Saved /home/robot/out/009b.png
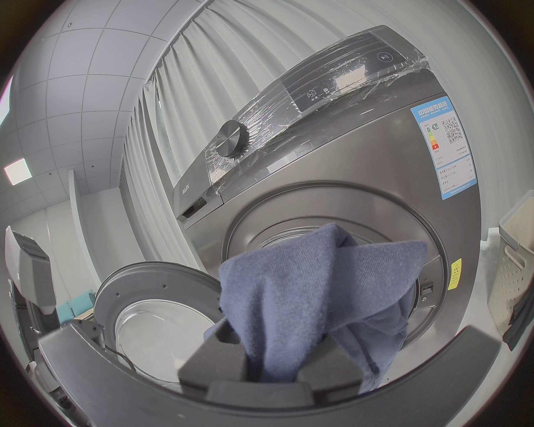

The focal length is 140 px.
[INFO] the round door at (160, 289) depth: 25.3 cm
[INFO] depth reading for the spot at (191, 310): 27.1 cm
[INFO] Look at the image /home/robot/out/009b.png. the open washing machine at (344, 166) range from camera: 15.2 cm
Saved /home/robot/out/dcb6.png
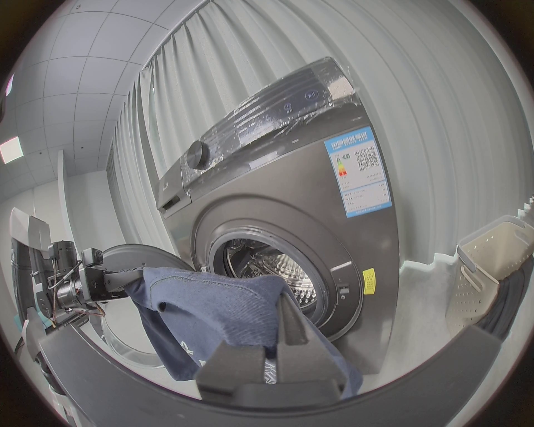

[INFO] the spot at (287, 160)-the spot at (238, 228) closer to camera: the spot at (287, 160)
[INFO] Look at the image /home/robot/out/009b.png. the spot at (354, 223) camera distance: 17.3 cm
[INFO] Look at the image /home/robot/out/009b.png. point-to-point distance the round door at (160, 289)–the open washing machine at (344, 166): 40.7 cm
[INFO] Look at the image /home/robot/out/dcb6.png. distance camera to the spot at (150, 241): 167.3 cm
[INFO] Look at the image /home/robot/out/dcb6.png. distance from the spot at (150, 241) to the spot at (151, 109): 168.2 cm
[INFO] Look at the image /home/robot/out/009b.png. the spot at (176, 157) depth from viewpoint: 114.2 cm
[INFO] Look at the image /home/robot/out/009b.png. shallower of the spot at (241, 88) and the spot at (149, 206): the spot at (241, 88)
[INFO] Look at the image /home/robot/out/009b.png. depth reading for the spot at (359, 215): 16.5 cm
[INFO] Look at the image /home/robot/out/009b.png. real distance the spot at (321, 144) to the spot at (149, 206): 221.4 cm
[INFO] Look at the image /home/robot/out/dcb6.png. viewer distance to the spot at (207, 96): 82.1 cm
